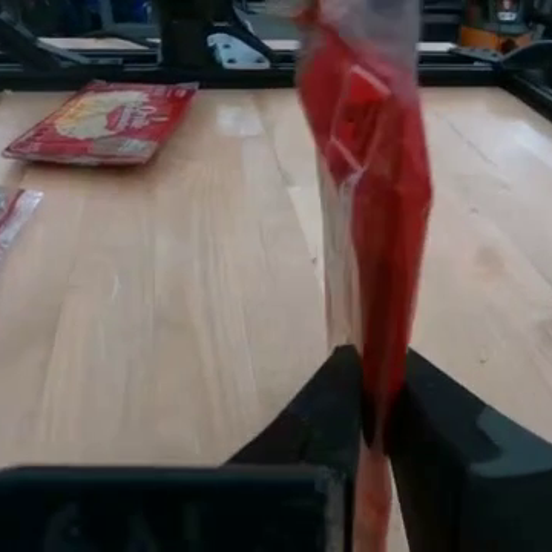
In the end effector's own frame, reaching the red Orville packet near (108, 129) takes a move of 0.174 m left, 0.029 m up and 0.307 m forward.
